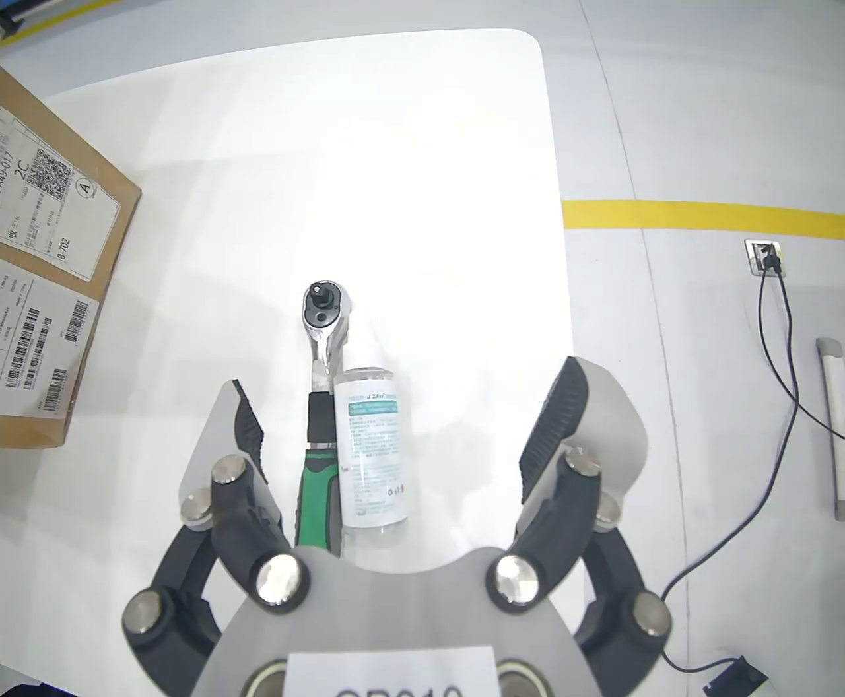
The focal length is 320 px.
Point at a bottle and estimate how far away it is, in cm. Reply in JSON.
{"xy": [371, 450], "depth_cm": 18.6}
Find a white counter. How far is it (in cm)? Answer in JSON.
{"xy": [430, 164], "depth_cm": 26.8}
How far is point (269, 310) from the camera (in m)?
0.249
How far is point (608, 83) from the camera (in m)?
1.099
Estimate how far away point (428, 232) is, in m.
0.254
